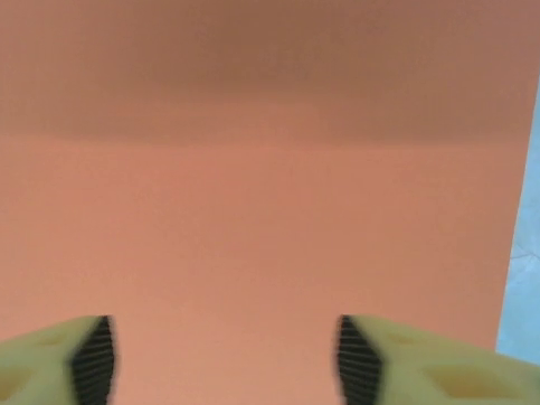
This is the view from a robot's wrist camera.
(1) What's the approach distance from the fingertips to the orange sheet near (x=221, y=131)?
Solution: Approximately 55mm.
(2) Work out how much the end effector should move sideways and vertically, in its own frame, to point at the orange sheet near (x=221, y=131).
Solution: 1mm to the left; 25mm up.
